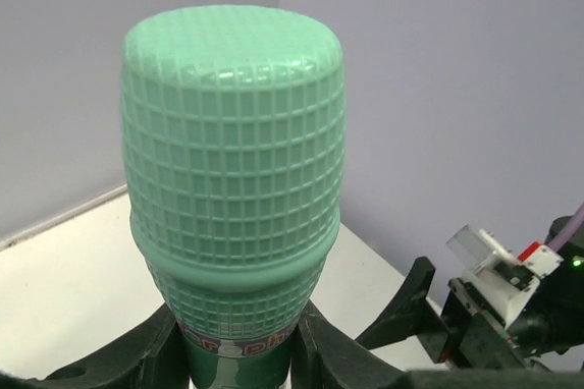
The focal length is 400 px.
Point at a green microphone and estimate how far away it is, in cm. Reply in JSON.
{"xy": [235, 184], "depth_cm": 6.5}
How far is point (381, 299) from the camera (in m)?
0.731
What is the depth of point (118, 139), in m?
0.656
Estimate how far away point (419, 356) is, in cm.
67.5
